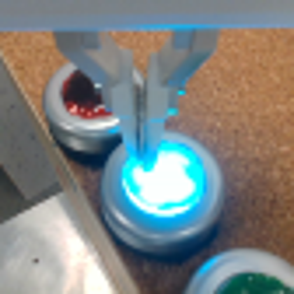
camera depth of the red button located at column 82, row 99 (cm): 22.3
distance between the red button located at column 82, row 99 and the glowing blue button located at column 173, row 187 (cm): 8.1
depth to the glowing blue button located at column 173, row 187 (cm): 18.7
